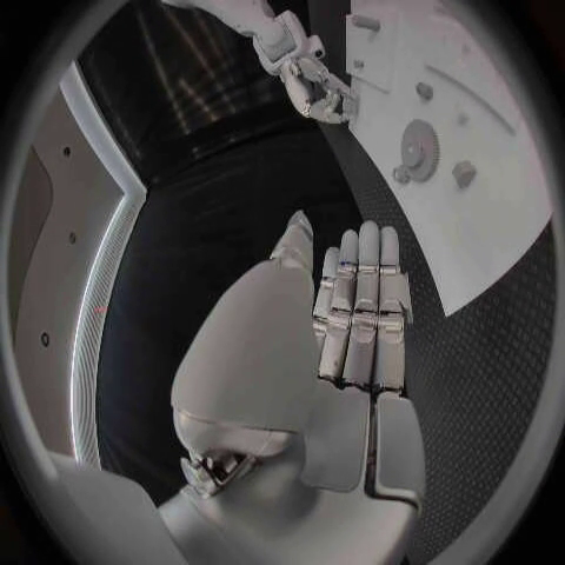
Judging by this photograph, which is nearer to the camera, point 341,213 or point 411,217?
point 411,217

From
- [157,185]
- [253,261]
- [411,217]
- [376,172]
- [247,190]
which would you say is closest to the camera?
[411,217]

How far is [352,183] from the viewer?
38.9 centimetres

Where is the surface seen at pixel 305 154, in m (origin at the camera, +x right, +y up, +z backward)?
(0.149, 0.751, -1.032)

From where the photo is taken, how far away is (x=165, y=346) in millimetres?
653

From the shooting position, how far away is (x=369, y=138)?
246 mm

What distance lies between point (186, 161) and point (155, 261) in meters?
0.962

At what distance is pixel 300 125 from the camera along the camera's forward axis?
3.963ft

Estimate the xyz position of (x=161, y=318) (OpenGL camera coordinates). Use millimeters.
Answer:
(-676, -160, -713)

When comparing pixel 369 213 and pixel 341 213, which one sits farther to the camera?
pixel 341 213

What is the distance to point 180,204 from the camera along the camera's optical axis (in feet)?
3.510

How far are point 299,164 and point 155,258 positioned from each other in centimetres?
112.6

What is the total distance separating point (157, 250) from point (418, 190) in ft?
4.378

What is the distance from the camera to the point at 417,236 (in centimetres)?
18.0

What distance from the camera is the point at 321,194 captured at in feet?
2.749

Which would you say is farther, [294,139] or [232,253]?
[294,139]

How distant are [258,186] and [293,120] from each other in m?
0.764

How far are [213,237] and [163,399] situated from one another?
0.749m

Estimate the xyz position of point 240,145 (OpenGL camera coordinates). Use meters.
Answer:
(-0.416, 1.025, -1.256)

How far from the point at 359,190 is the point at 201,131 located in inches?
60.34

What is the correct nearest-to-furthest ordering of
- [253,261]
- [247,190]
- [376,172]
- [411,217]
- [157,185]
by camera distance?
[411,217] < [376,172] < [253,261] < [247,190] < [157,185]

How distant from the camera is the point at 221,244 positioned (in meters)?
0.822

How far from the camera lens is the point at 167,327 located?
0.688m
